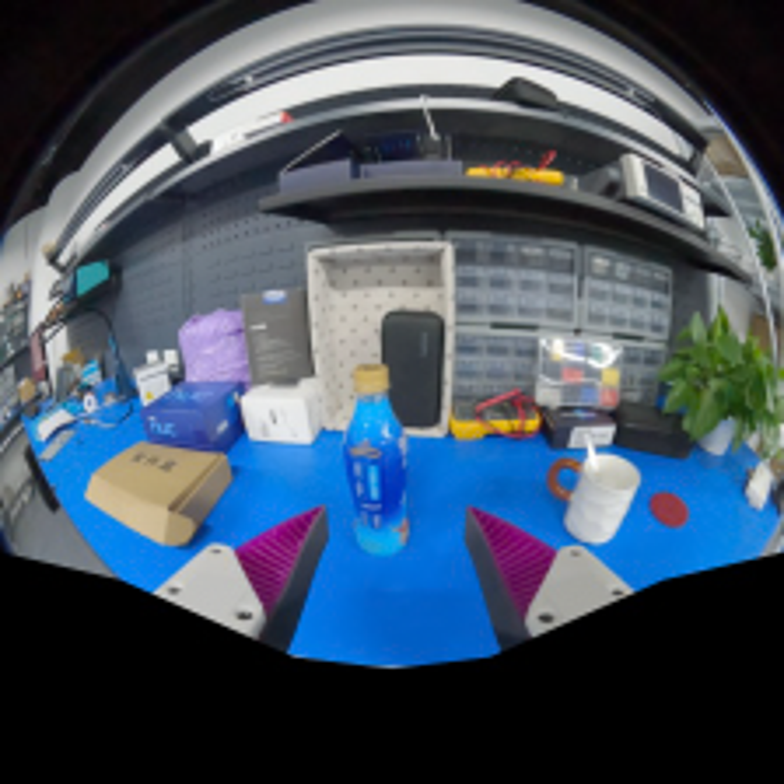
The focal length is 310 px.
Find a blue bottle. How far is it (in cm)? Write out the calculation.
Pixel: (372, 446)
Opposite edges: (344, 461), (404, 459)
Size in the image = √((404 - 344)² + (461 - 459)²) = 60 px
Actual size ≈ 5.4 cm
Depth = focal length × actual size / size in the image = 310 × 5.4 / 60 = 27.9 cm
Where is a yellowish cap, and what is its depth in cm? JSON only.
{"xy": [369, 379], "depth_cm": 25.4}
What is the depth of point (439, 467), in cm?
48.3
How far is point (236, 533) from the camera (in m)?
0.342
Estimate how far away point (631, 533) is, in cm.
28.0
